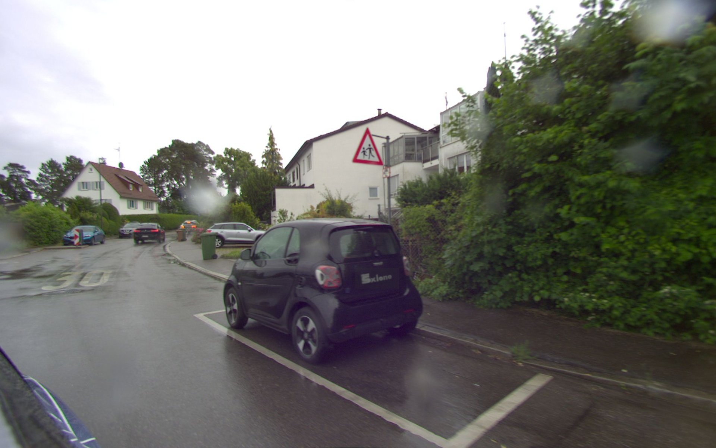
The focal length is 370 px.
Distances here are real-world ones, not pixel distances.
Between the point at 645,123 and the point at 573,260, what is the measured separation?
1.94 meters

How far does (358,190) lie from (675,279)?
85.7ft

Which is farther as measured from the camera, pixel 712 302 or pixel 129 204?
pixel 129 204

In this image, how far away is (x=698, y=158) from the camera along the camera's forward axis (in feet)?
14.1

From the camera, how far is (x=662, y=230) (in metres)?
4.38

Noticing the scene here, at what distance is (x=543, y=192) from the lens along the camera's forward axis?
18.7ft

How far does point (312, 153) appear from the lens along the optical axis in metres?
29.0

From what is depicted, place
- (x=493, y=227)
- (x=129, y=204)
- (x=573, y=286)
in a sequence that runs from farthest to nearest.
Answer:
(x=129, y=204)
(x=493, y=227)
(x=573, y=286)

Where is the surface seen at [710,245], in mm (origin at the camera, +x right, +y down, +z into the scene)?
(3893, 237, 4039)

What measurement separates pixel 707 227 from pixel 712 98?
136cm

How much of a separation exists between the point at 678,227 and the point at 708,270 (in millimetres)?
589

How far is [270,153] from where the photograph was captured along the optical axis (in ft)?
114

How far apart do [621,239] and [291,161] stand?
106 feet

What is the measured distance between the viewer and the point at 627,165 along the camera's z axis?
4.66m

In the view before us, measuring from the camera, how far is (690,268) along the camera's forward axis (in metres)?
4.41

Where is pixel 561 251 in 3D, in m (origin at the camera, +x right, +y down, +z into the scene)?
(3.03, 0.40, 5.39)

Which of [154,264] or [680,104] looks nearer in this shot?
[680,104]

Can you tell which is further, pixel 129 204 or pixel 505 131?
pixel 129 204

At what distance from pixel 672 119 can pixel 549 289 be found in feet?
8.15

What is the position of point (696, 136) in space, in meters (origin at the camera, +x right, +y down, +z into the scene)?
(3.94, -0.96, 4.27)

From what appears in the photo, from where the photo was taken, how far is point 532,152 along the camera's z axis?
17.6ft

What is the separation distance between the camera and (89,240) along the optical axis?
24969 mm

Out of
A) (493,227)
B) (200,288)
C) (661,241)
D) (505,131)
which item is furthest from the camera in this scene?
(200,288)
